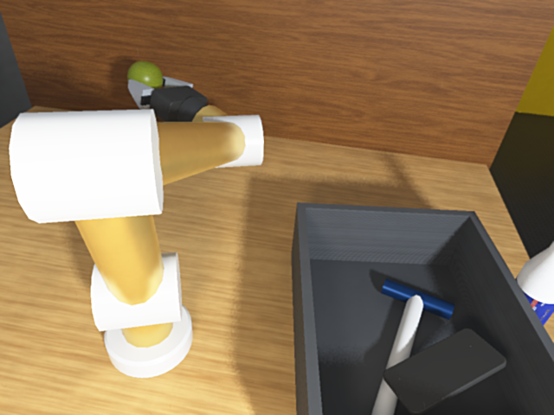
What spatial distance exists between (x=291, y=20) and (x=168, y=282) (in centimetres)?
68.3

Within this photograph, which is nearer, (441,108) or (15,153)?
(15,153)

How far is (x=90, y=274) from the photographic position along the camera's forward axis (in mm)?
691

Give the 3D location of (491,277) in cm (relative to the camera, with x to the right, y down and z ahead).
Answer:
(31.7, 10.3, 61.0)

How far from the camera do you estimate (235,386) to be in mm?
553

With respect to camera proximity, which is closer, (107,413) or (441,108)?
(107,413)

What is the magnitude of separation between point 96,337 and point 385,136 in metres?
0.797

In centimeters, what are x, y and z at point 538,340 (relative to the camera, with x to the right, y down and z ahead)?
(31.8, 16.1, 50.0)

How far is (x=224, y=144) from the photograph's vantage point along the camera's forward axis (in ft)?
1.898

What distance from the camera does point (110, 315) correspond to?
0.485m

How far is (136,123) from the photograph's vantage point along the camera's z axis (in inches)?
12.50

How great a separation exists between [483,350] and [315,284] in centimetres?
26.5

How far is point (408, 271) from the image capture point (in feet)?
2.417

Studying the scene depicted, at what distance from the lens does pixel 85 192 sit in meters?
0.310

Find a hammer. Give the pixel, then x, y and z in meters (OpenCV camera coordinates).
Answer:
(406, 333), at (0.189, 0.184, 0.601)

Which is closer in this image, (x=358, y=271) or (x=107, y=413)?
(x=107, y=413)

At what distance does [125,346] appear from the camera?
55.1 cm

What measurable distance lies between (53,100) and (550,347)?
4.081 feet
